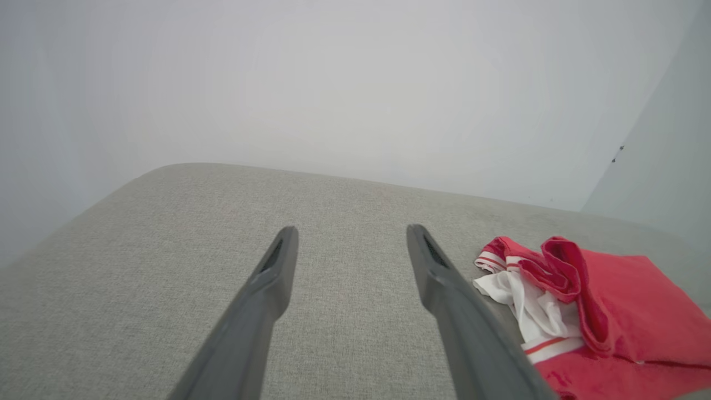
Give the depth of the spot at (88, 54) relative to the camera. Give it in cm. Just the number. 54.8
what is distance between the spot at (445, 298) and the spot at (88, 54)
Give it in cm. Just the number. 81.1
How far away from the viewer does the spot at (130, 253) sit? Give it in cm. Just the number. 27.5
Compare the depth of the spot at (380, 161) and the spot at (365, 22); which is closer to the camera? spot at (365, 22)
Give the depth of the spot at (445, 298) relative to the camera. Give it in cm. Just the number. 7.0
